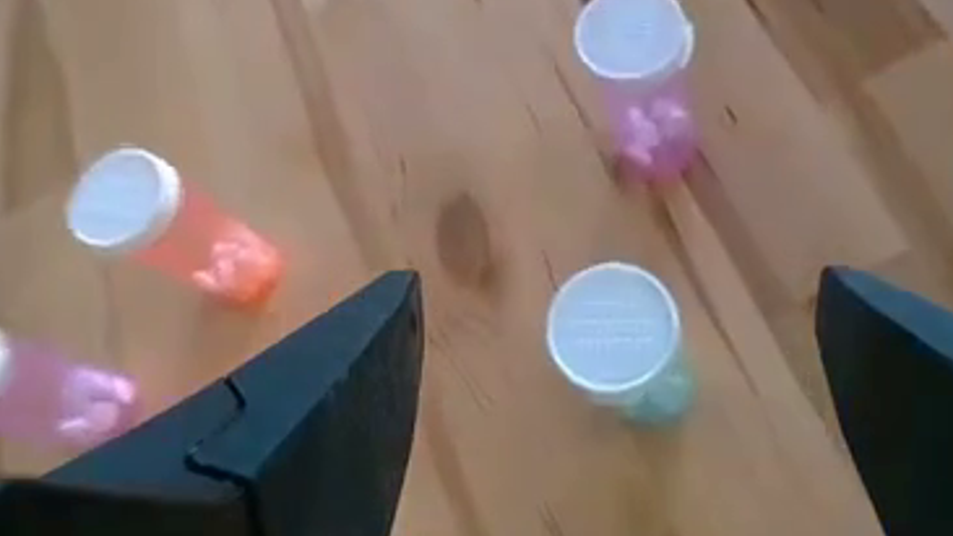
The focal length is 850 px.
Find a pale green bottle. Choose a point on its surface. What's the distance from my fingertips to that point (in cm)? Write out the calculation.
Where the fingertips would meet: at (636, 301), depth ~ 10.9 cm
Pale green bottle: at (613, 334), depth ~ 16.7 cm
Forward = object depth - fingertip depth = 16.7 - 10.9 = 5.8 cm
Right of the fingertips ~ 0.1 cm
Down from the fingertips ~ 1.6 cm
Straight-line distance = sqrt(forward**2 + right**2 + down**2) = sqrt(5.8**2 + 0.1**2 + 1.6**2) = 6.0 cm
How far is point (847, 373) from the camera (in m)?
0.096
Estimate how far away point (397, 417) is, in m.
0.092
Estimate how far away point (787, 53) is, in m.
0.251
